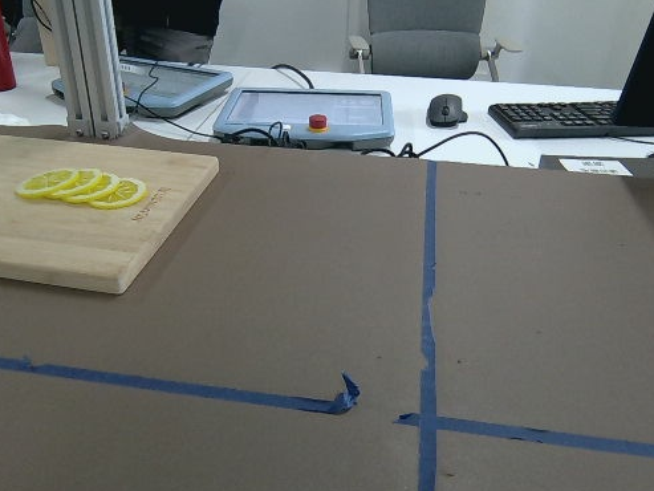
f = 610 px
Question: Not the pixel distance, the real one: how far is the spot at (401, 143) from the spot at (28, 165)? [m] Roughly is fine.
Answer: 0.59 m

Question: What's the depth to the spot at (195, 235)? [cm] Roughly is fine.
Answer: 56 cm

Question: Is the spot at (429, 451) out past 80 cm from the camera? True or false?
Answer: false

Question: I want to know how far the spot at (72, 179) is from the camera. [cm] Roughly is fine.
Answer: 58 cm

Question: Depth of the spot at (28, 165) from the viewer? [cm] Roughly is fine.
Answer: 63 cm

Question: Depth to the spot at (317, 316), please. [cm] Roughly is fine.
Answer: 46 cm

